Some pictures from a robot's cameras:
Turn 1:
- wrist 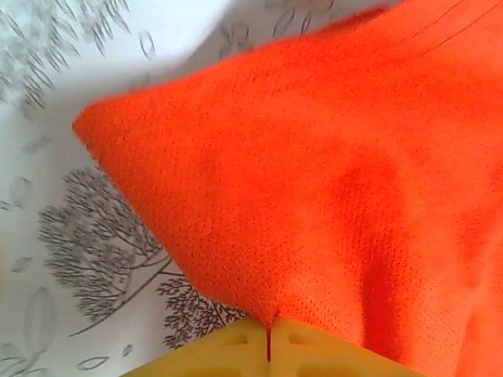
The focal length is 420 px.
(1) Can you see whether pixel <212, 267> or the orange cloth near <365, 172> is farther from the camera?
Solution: The orange cloth near <365, 172> is the more distant one.
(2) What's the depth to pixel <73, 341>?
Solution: Close to 132 mm.
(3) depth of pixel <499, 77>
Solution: I'd estimate 127 mm.
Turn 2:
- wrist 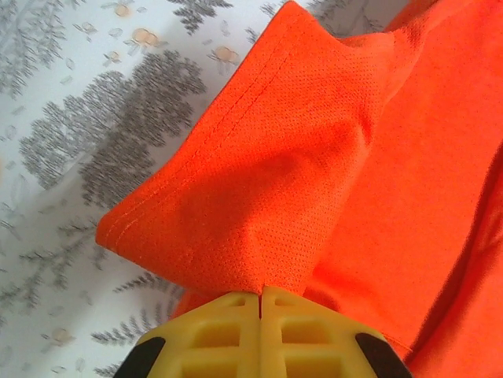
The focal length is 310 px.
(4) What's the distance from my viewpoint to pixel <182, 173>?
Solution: That's 116 mm.
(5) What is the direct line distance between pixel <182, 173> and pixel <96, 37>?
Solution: I get 166 mm.
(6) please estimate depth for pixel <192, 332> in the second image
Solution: I'd say 68 mm.
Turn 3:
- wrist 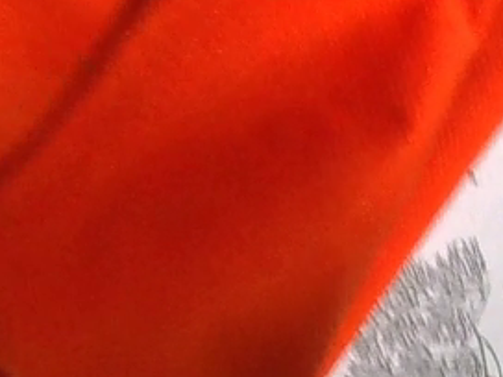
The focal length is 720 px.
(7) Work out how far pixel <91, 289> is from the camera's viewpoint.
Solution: About 140 mm from the camera.
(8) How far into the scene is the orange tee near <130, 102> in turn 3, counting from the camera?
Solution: I'd estimate 141 mm.
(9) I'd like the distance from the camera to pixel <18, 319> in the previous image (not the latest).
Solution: Roughly 183 mm.
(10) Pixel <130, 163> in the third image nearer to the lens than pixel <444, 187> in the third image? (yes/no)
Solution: Yes
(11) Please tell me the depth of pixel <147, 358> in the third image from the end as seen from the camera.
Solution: The depth is 134 mm.
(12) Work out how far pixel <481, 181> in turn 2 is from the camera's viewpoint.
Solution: 219 mm.
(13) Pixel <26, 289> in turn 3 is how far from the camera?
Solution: Estimated at 139 mm.
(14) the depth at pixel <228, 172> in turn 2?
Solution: The depth is 121 mm.
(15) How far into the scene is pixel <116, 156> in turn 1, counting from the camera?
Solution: I'd estimate 115 mm.
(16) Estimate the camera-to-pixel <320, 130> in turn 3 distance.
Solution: Pixel <320, 130> in turn 3 sits about 142 mm away.
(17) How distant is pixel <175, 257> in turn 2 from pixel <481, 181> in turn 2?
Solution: Approximately 225 mm.
